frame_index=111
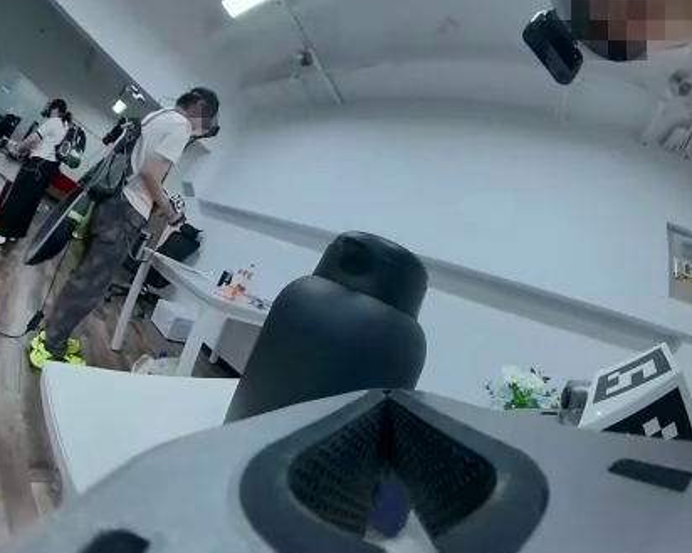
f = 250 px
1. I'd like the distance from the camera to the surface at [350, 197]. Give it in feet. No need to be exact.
That's 7 ft.
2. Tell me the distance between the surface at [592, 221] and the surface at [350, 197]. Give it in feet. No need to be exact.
I'd say 6 ft.
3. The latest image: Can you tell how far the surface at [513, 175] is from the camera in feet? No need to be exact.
It's about 5 ft away.
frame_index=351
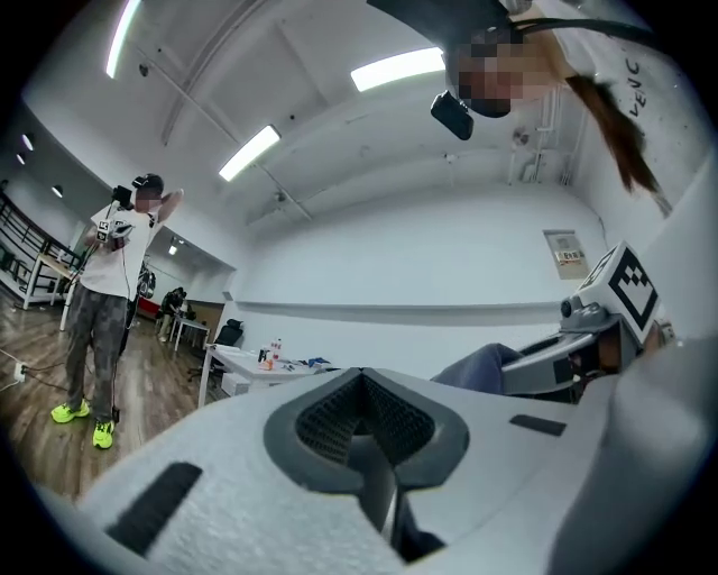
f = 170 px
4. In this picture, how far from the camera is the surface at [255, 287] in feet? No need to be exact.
9 ft.
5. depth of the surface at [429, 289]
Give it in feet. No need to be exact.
I'd estimate 5 ft.
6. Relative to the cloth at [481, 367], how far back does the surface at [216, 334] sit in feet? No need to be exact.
Around 9 ft deeper.
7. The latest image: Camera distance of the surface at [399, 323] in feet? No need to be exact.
Its depth is about 5 ft.
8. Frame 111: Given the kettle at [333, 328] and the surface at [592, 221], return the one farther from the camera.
The surface at [592, 221] is farther.
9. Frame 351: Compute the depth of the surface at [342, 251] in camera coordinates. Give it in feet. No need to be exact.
I'd say 7 ft.
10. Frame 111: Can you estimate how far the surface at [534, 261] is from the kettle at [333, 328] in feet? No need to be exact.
About 6 ft, straight-line.
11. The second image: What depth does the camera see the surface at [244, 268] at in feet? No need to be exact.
Estimated at 11 ft.
